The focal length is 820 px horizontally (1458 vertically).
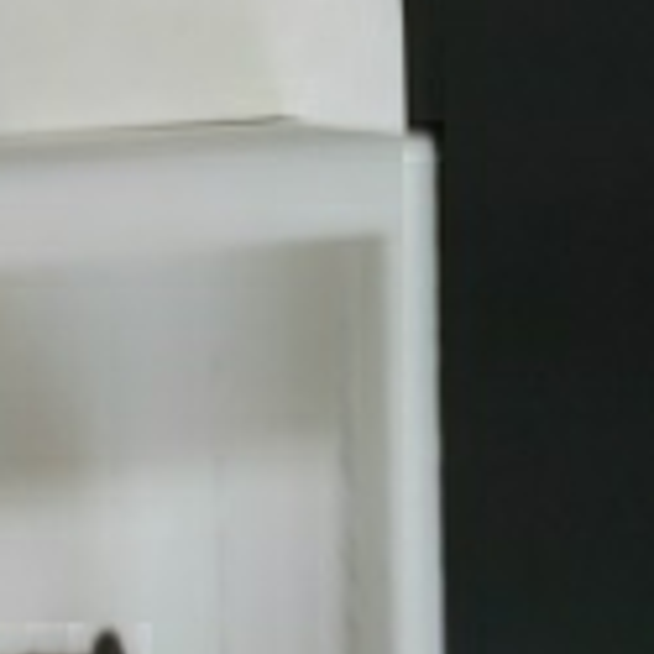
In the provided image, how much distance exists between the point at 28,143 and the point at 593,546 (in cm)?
14.1

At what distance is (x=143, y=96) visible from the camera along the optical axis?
152 millimetres

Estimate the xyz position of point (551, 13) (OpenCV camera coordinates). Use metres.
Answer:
(0.054, -0.042, 0.193)

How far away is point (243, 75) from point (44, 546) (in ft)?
0.234

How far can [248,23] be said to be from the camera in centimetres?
15.4

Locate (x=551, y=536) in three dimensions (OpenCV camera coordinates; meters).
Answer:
(0.056, 0.030, 0.203)

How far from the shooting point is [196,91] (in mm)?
153

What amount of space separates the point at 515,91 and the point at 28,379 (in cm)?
11.3

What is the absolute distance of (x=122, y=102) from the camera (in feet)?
0.496

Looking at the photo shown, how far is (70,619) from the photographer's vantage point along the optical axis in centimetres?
18.2

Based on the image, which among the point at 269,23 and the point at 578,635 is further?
the point at 578,635

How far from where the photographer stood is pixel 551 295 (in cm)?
19.8

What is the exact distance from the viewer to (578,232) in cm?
19.8

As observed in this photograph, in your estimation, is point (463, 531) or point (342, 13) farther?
point (463, 531)

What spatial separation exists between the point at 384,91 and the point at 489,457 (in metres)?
0.065

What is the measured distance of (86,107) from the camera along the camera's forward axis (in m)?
0.150

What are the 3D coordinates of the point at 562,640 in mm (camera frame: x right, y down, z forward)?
(60, 45, 206)

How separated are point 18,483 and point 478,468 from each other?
101 millimetres

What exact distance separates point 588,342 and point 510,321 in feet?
0.071

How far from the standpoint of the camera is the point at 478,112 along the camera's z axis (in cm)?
19.2

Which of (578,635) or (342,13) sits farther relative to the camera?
(578,635)
